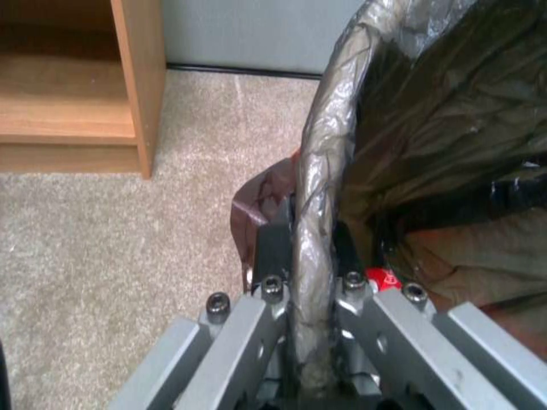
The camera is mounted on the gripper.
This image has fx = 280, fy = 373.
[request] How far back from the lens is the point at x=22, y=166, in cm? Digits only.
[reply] 45.2
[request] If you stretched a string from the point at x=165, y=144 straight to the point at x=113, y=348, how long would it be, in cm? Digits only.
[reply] 30.6
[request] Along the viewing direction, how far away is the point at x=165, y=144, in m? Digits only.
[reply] 0.548
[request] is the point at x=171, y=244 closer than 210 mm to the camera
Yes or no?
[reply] No
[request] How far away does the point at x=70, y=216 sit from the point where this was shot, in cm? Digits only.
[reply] 42.7
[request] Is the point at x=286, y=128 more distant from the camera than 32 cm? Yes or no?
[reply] Yes
